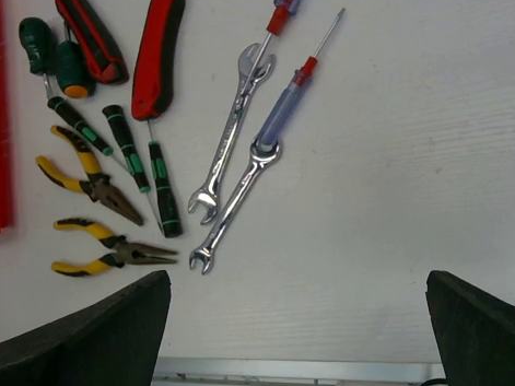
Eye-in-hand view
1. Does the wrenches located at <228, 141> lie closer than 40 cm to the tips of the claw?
Yes.
